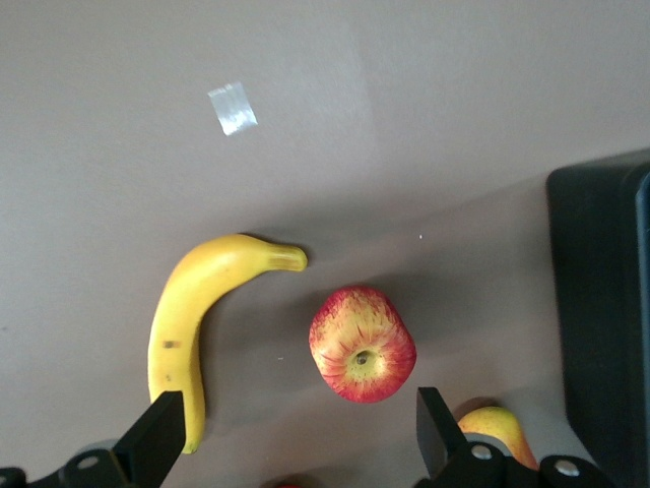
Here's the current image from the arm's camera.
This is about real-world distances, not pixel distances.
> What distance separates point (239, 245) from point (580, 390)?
10.7 inches
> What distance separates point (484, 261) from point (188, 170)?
9.0 inches
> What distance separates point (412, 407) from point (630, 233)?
8.1 inches
